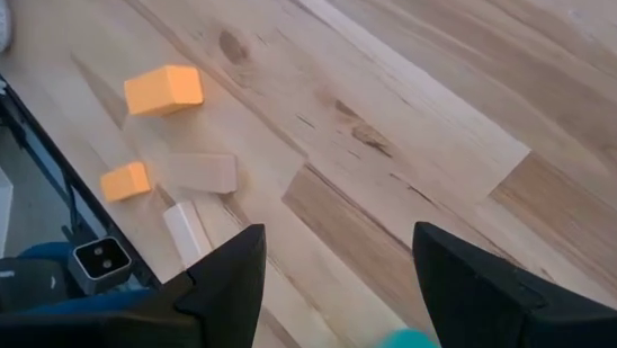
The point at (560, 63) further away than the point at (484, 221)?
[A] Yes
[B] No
B

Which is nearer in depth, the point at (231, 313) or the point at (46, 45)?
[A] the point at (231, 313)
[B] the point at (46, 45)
A

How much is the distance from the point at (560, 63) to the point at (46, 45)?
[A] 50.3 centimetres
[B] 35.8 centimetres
A

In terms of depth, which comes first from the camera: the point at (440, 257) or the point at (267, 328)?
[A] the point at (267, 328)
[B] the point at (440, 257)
B

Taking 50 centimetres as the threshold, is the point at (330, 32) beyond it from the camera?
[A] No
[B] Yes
A

